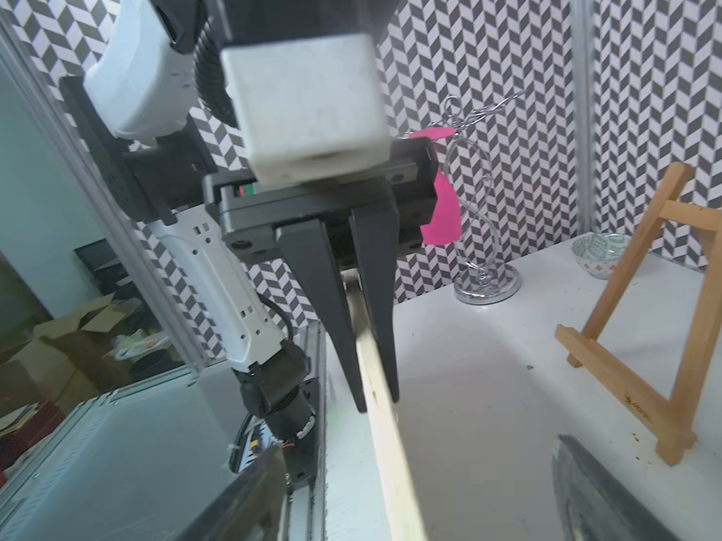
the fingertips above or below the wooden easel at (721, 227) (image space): below
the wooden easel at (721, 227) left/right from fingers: 29.6 cm to the right
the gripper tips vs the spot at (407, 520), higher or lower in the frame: higher
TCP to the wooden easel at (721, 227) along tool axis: 21.8 cm
